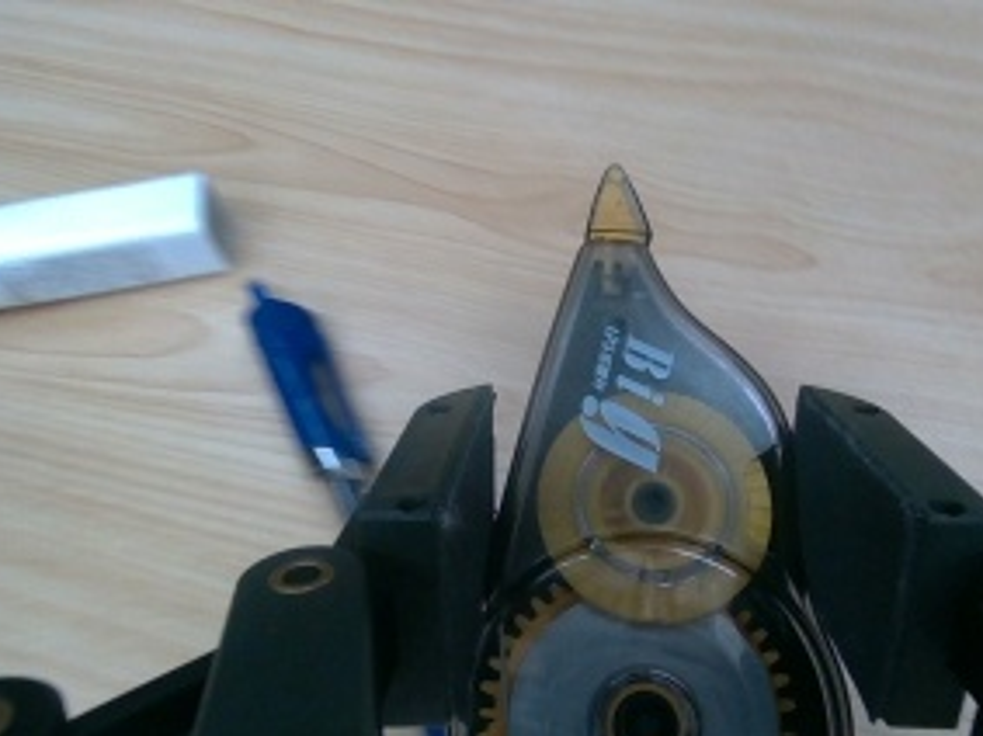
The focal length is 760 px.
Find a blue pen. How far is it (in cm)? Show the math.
Position in the image: (286, 328)
Opposite edges: (283, 405), (337, 382)
Size in the image = sqrt((337 - 283)**2 + (405 - 382)**2) = 59 px
Physical size ~ 1.3 cm
Depth = focal length * physical size / size in the image = 760 * 1.3 / 59 = 16.7 cm
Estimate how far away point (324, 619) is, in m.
0.062
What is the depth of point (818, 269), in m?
0.192
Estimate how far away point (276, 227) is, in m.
0.206
